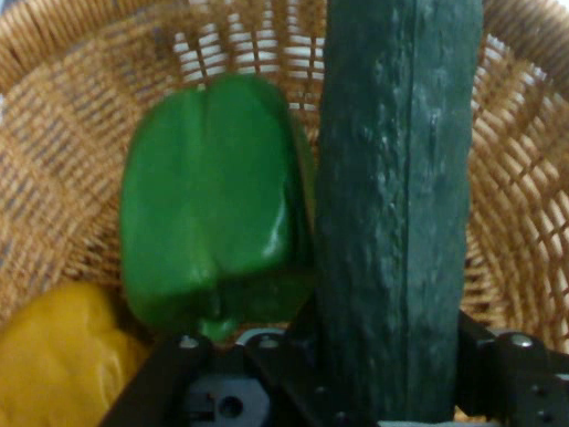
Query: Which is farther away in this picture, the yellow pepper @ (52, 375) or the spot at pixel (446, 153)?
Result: The more distant is the yellow pepper @ (52, 375).
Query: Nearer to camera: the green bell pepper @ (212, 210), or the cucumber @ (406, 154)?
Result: The cucumber, I think.
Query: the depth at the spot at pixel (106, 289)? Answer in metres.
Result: It's about 0.224 m away.
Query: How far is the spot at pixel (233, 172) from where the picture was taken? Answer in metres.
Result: The camera is 0.202 m from the spot at pixel (233, 172).
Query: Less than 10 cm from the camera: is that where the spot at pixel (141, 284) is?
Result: No.
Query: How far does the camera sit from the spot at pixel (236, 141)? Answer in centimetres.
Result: It's about 20.6 cm away.
